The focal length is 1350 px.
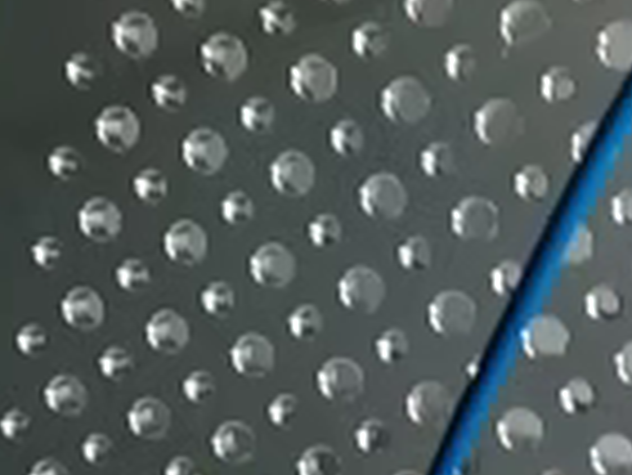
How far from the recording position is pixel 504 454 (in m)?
0.276

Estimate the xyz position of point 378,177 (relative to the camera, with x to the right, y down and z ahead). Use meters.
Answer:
(0.013, -0.012, 0.282)

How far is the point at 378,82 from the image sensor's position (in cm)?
28.1

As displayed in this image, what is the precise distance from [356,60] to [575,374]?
79mm

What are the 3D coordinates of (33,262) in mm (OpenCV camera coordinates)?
(-62, 6, 305)

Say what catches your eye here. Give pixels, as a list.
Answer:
- blue cable (575, 190)

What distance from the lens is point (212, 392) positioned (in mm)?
294

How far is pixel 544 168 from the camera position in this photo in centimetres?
27.2

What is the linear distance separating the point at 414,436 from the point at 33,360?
8.8cm

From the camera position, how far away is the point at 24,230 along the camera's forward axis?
30.5cm

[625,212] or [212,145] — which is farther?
[212,145]

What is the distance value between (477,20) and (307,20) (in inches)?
1.40

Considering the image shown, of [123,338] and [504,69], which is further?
[123,338]

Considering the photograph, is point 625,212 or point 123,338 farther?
point 123,338

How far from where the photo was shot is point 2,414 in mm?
308

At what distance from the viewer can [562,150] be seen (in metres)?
0.271

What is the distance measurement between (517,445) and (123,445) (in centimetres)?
8.8

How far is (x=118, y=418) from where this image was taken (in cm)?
30.0
